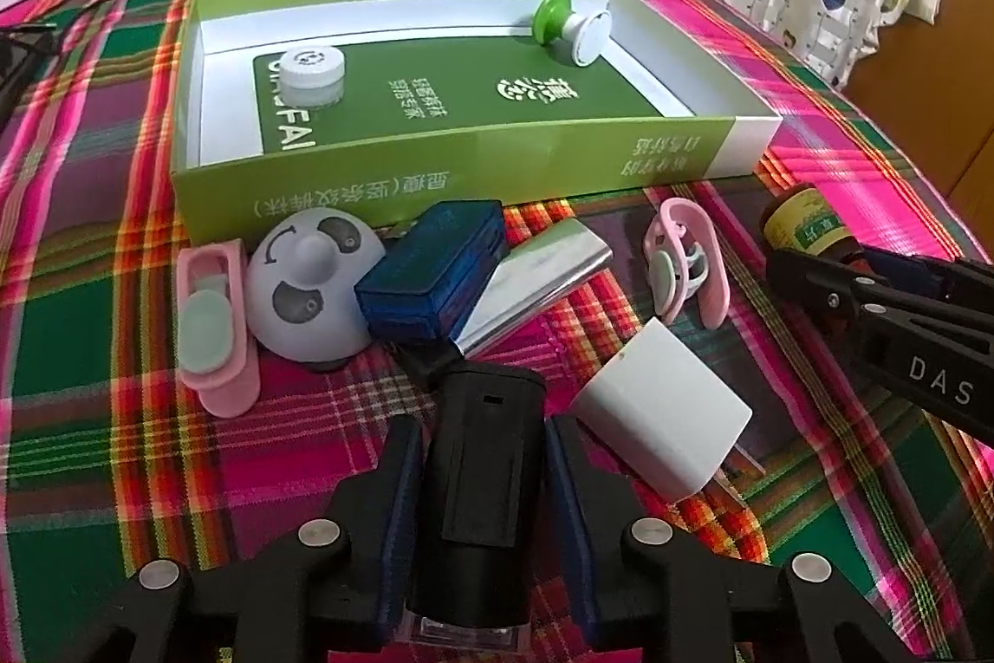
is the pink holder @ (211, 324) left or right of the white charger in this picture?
Left

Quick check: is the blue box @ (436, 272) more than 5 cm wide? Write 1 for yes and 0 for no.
0

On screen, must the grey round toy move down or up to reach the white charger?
Down

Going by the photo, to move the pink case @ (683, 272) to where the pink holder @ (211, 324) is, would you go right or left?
Left

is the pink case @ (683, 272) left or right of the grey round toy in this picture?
Right

